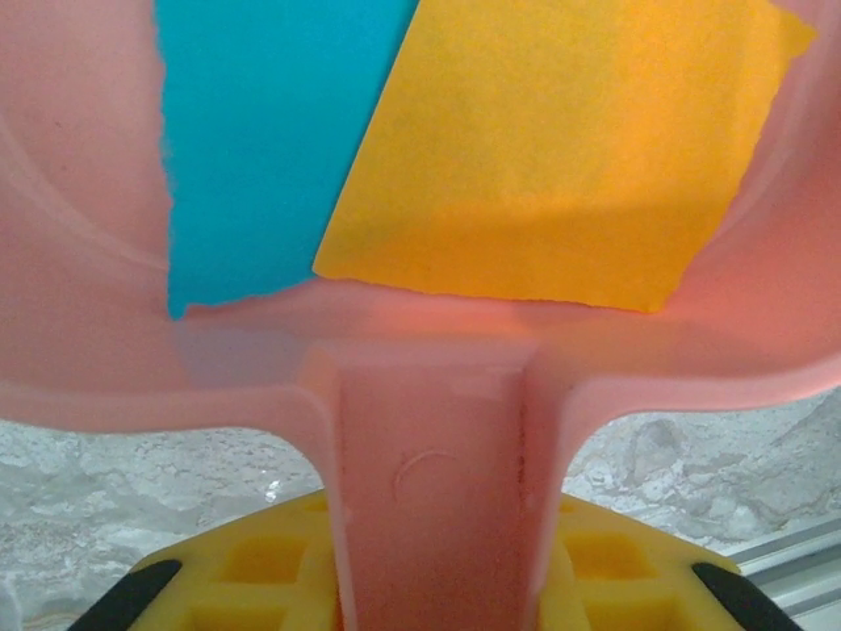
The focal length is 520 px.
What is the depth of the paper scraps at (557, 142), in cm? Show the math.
Real span ~ 6.0 cm
Endpoints: (369, 126), (750, 159)
Span in the image = sqrt((750 - 369)**2 + (159 - 126)**2) = 382 px
Distance = focal length * real span / span in the image = 520 * 6.0 / 382 = 8.2 cm
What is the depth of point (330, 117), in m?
0.07
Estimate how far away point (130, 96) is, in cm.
7.2
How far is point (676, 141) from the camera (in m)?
0.08
